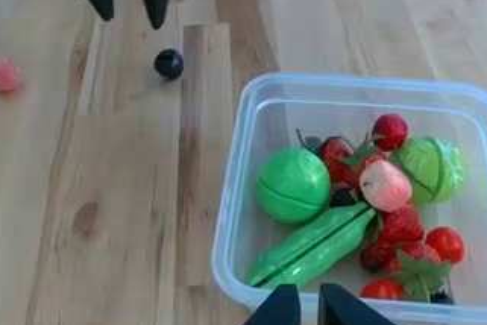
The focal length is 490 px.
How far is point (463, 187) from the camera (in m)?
0.40
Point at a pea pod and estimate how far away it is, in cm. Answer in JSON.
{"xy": [328, 236], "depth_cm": 33.8}
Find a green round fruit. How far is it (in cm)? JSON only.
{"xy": [295, 179], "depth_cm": 35.9}
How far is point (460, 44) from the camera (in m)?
0.51
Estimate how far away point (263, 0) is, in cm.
55.9
